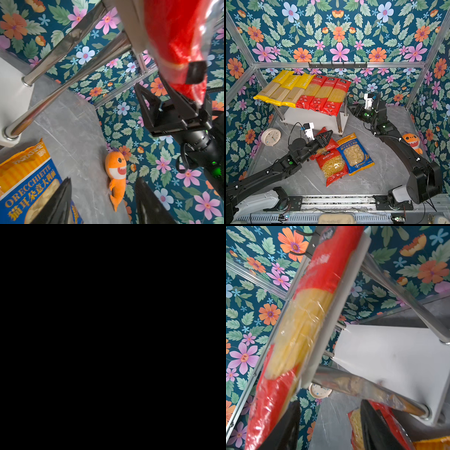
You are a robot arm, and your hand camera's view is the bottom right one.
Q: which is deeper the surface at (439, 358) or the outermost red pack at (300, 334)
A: The surface at (439, 358).
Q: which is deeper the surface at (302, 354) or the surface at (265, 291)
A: The surface at (265, 291).
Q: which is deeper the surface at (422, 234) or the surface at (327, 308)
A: The surface at (422, 234).
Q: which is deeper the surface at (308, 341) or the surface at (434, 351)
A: The surface at (434, 351).
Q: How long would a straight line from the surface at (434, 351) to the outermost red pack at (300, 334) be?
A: 0.317 meters.
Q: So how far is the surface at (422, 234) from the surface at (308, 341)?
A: 0.379 meters.
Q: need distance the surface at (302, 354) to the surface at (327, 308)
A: 0.053 meters.
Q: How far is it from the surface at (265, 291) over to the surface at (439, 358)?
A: 0.812 meters.
